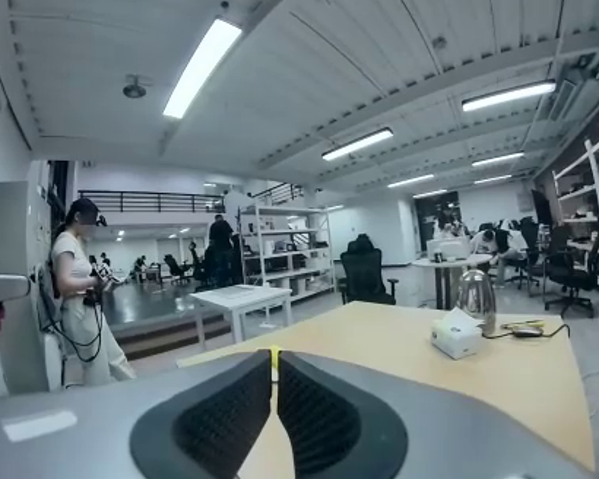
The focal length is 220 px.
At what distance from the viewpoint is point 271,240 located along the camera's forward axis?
4054 mm

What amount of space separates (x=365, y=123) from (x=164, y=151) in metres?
2.848

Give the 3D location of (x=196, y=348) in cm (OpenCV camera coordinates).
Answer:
(-119.1, 128.8, 226.1)

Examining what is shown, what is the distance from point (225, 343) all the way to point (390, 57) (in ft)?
11.888

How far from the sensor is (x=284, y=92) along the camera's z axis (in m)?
2.239

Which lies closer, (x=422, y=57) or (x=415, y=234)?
(x=422, y=57)

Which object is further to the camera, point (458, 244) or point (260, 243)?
point (260, 243)

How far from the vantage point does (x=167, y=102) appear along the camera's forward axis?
156.3cm

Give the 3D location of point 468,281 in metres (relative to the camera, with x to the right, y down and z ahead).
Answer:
(0.569, 0.137, 0.650)

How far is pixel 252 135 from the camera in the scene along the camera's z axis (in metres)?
3.080

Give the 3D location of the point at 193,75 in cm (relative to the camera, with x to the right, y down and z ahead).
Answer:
(-77.6, -125.9, 133.4)

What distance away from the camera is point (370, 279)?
2.593 meters

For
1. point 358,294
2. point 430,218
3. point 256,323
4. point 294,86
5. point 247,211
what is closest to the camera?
point 294,86

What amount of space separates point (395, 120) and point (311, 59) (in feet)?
5.987

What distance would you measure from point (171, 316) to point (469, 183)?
651.5 cm

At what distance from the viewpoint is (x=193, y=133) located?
272.3 cm

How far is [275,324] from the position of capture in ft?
9.889

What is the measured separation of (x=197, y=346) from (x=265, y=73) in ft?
10.195

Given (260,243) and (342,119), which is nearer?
(342,119)

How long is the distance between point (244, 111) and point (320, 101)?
0.950 metres

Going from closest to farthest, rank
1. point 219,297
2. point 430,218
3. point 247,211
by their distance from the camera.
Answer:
1. point 219,297
2. point 247,211
3. point 430,218

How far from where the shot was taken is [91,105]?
1564mm

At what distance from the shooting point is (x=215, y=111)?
2355 millimetres
